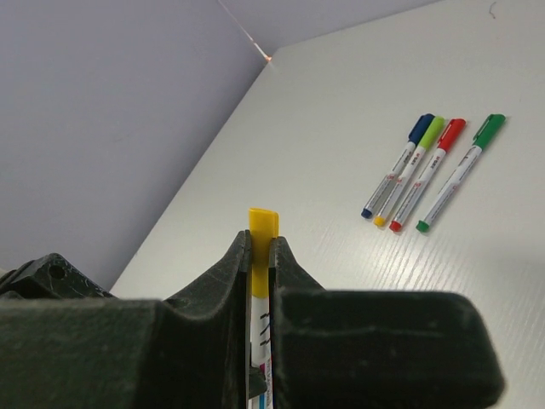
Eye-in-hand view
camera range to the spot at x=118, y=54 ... 638 millimeters.
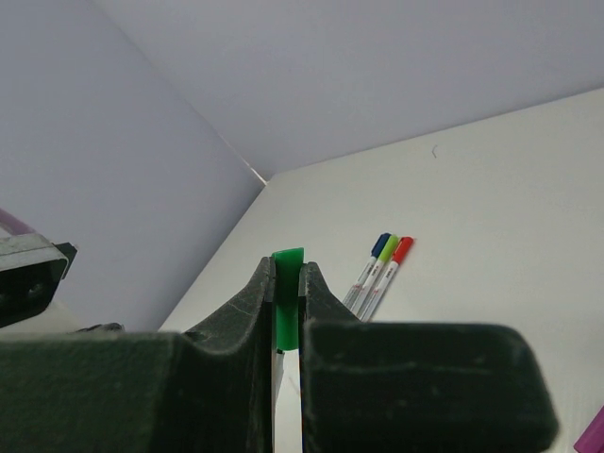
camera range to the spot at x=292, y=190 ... 832 millimeters.
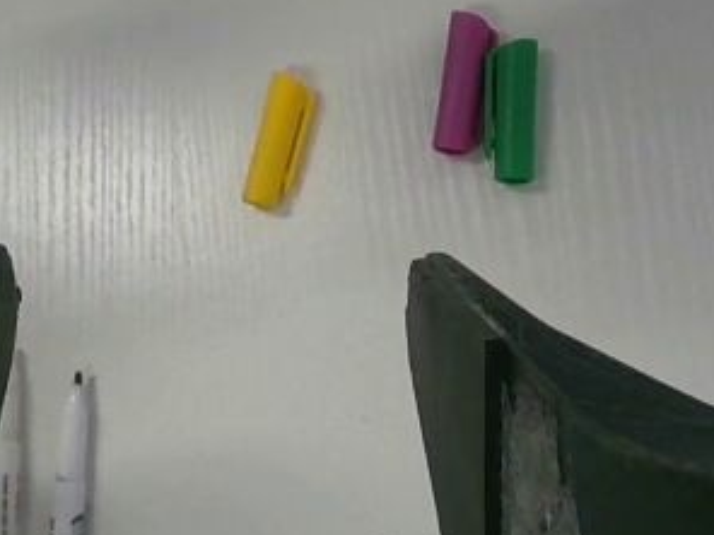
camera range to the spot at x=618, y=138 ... 273 millimeters.
